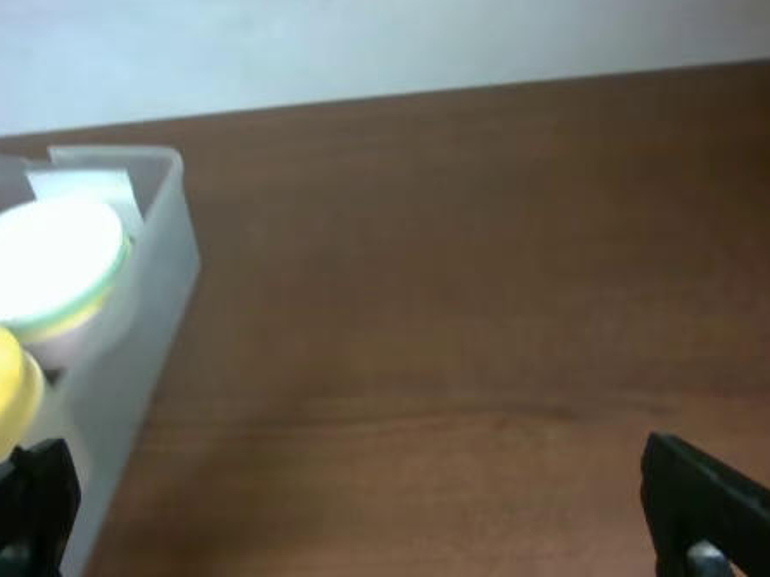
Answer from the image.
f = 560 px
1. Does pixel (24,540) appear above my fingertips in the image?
no
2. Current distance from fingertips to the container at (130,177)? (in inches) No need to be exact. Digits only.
14
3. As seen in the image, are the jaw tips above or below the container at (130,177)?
below
